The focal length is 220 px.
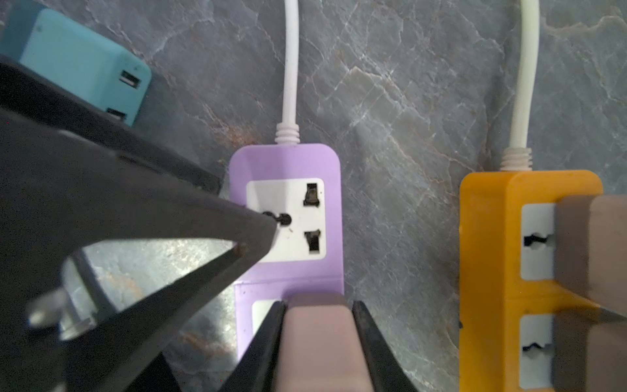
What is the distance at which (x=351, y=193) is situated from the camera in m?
0.130

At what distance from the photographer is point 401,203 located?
131 millimetres

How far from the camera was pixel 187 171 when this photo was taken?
10.6 cm

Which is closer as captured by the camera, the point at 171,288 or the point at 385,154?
the point at 171,288

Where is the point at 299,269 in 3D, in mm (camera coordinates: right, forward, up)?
(-7, 98, -34)

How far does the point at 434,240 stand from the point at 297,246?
87 mm

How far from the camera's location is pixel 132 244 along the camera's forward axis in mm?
124

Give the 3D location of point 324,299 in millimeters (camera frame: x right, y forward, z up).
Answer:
(3, 92, -43)

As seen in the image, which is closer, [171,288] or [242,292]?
[171,288]

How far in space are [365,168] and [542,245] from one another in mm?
90

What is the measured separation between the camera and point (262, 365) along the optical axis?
0.062 meters

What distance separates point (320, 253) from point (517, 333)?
10.1 centimetres

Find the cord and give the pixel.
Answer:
[291, 68]

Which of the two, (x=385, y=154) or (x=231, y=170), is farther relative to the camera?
(x=385, y=154)

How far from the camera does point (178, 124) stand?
0.405 feet

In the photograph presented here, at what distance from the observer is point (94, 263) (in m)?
0.123

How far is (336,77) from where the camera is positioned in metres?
0.127

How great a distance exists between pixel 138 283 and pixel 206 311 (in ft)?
0.133
